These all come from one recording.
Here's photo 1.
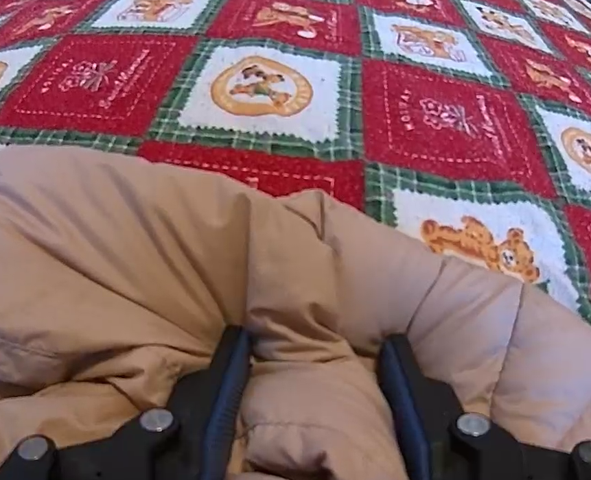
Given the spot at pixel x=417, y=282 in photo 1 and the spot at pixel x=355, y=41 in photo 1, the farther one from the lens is the spot at pixel x=355, y=41 in photo 1.
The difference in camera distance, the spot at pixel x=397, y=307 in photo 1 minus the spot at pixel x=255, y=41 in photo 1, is -11.8 cm.
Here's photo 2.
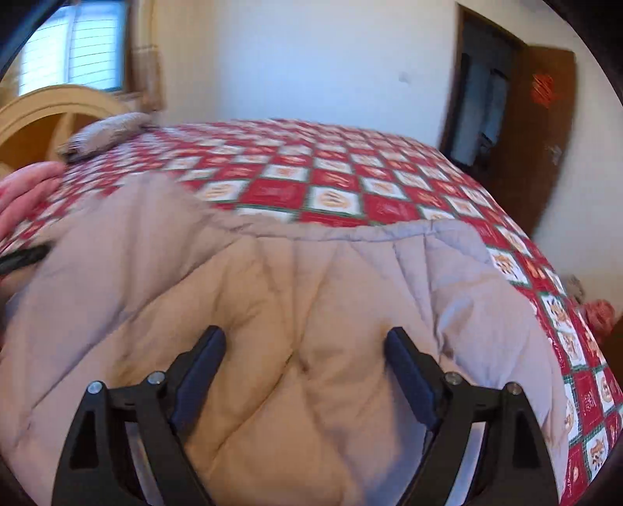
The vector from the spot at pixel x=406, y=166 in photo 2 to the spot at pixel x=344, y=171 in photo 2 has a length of 22.0 cm.
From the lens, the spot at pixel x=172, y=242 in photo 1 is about 11.2 cm away.
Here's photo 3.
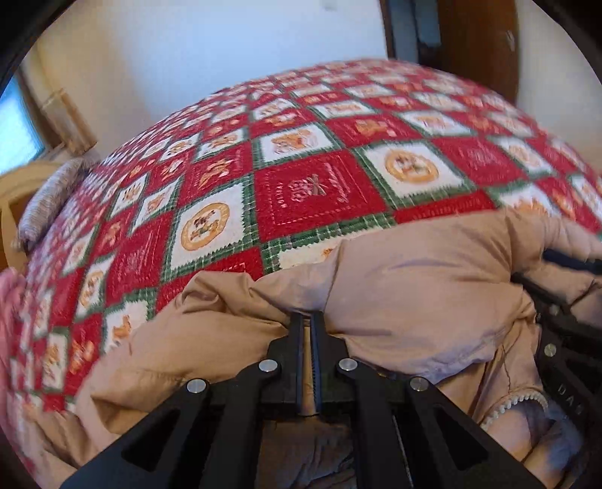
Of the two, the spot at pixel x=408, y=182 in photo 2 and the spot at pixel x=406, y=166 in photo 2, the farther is the spot at pixel x=406, y=166 in photo 2.
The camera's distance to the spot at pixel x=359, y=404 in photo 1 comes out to 9.3 cm.
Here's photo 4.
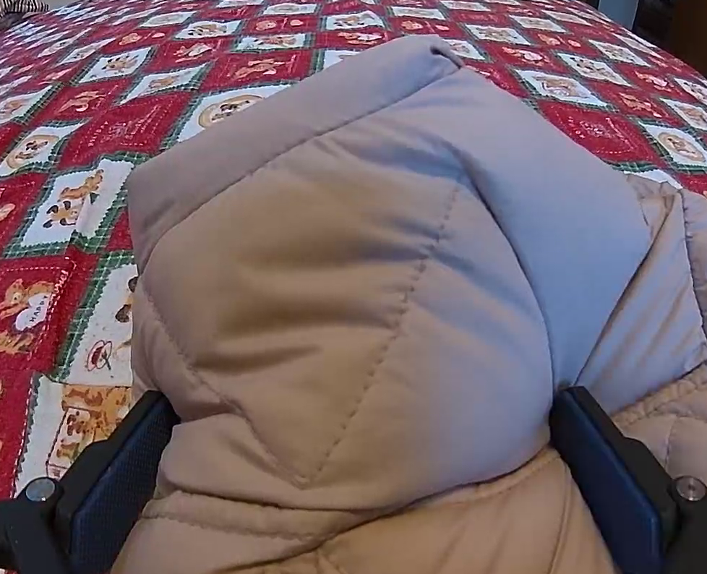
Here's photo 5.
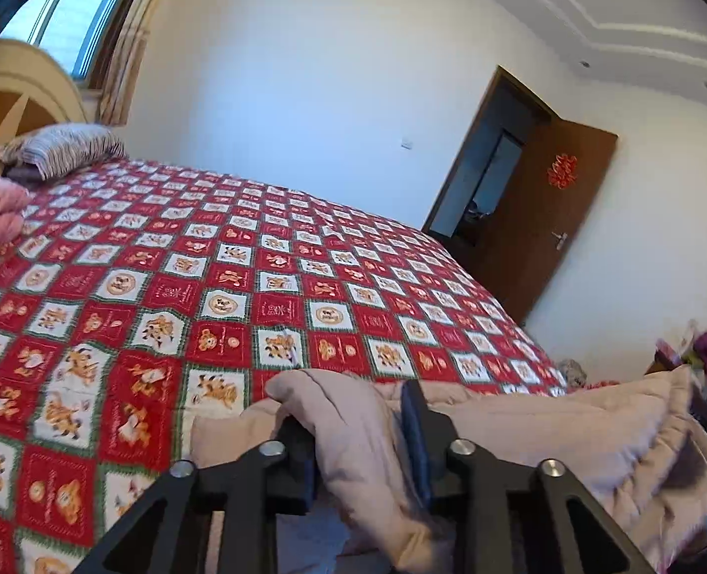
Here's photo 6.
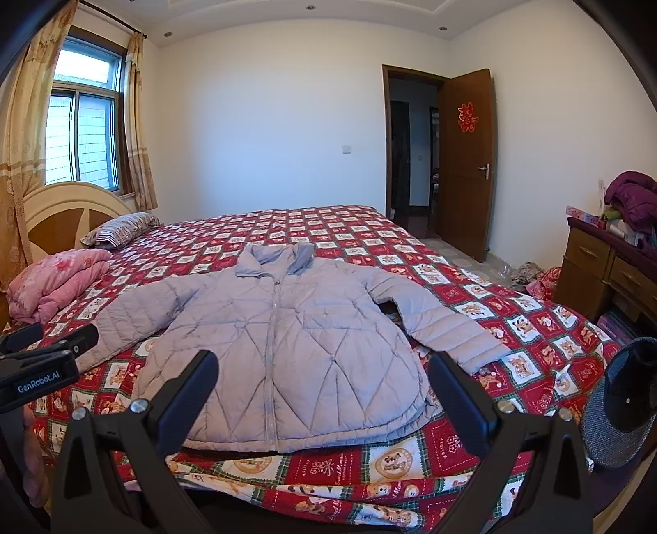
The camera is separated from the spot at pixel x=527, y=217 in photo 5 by 234.3 cm.
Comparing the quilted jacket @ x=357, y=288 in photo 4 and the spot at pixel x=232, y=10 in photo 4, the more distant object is the spot at pixel x=232, y=10 in photo 4.
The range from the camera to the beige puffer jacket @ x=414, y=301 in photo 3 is 8.9 cm.
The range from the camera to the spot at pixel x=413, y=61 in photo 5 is 178.2 cm.
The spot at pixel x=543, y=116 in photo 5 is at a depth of 217.5 cm.
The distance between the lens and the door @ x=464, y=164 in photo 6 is 215.7 cm.
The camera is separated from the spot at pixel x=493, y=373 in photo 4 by 9.3 cm.
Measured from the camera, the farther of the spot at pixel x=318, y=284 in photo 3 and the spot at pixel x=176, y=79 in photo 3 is the spot at pixel x=176, y=79 in photo 3.
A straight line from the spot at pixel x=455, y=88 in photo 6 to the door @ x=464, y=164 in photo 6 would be 90.6 cm long.
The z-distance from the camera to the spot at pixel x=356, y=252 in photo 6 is 89.9 cm.
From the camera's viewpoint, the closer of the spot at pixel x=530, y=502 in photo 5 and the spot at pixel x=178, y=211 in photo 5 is the spot at pixel x=530, y=502 in photo 5.
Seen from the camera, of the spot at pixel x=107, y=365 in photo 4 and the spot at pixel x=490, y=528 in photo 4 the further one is the spot at pixel x=107, y=365 in photo 4.
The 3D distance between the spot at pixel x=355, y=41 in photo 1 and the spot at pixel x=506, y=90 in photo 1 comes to 9.9 cm.
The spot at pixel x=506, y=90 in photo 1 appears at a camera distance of 22.6 cm.
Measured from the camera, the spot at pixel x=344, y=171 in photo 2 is 48.8 cm away.
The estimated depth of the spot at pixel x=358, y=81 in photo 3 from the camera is 39.4 cm.
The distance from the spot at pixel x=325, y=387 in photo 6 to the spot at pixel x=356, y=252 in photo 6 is 62.9 cm.
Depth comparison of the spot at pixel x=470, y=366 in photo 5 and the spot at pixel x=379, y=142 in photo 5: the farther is the spot at pixel x=379, y=142 in photo 5.
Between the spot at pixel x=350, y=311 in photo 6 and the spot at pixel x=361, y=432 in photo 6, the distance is 22.6 cm.
